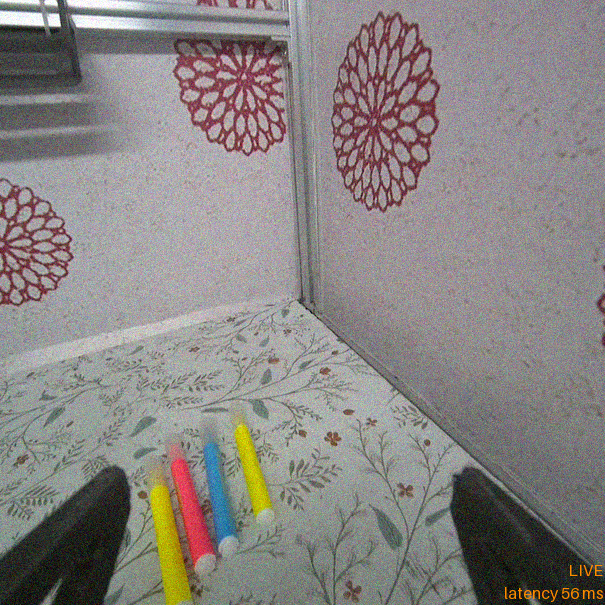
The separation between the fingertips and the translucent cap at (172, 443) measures 11.2 inches.
